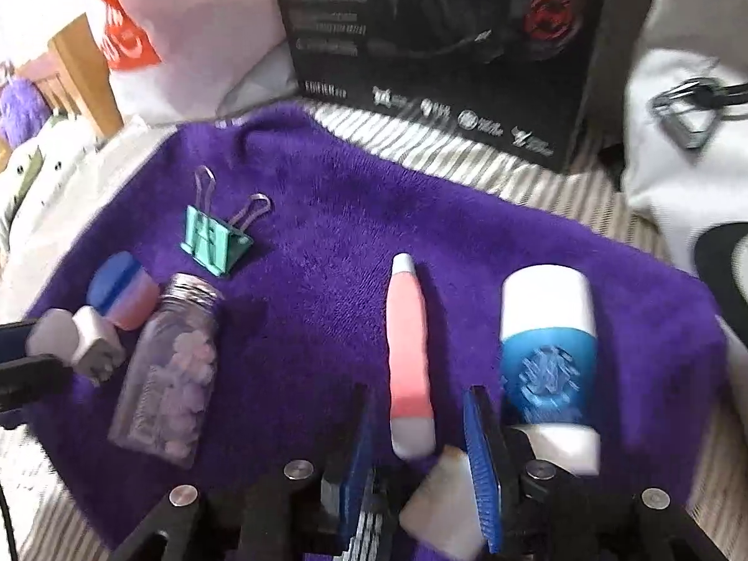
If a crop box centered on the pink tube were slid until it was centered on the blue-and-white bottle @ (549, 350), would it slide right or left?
Right.

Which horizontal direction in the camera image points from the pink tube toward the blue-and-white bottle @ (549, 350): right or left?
Right.

